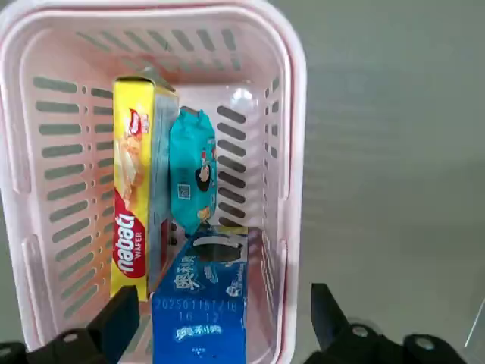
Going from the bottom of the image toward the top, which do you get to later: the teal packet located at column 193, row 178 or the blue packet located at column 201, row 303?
The teal packet.
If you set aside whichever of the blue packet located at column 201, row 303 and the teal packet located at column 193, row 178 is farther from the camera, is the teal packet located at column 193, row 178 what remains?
No.
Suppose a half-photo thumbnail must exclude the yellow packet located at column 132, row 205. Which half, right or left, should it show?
Right.
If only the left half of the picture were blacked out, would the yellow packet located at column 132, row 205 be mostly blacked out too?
Yes.
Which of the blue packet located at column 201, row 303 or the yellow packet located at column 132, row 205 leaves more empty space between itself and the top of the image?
The blue packet.
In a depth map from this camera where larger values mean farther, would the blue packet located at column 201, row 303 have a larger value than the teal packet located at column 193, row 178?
No.
